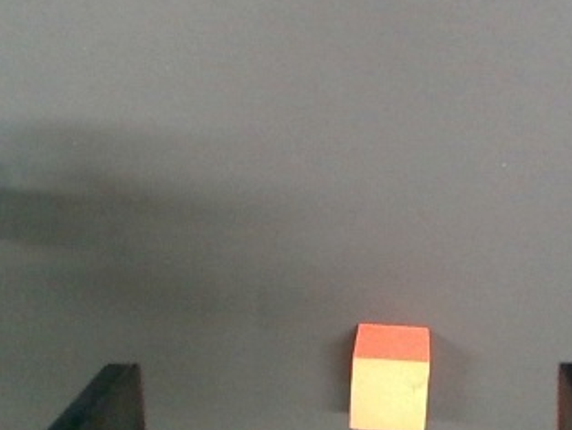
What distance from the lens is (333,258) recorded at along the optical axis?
1.992ft

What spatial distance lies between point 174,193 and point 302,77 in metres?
0.15

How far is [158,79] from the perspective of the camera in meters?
0.59

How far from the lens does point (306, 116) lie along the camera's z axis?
57.5cm

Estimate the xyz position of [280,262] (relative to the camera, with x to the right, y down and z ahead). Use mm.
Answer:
(-3, 39, 616)

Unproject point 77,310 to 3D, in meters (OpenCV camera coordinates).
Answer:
(-0.180, 0.081, 0.663)

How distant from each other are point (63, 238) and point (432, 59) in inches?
13.84

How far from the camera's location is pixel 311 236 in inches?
23.81

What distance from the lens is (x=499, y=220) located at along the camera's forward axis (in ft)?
1.88

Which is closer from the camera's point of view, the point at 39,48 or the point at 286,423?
the point at 39,48

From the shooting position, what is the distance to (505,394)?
0.62 metres

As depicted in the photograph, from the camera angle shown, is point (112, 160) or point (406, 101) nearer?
point (406, 101)

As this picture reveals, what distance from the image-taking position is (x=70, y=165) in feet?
2.05

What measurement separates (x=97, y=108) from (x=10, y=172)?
0.323 feet

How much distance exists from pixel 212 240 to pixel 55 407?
0.22 meters

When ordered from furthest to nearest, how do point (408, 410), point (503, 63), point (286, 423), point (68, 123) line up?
point (286, 423) → point (68, 123) → point (408, 410) → point (503, 63)

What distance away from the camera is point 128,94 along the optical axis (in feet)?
1.96

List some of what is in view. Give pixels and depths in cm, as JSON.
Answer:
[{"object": "orange block", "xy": [391, 377], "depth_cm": 56.4}]
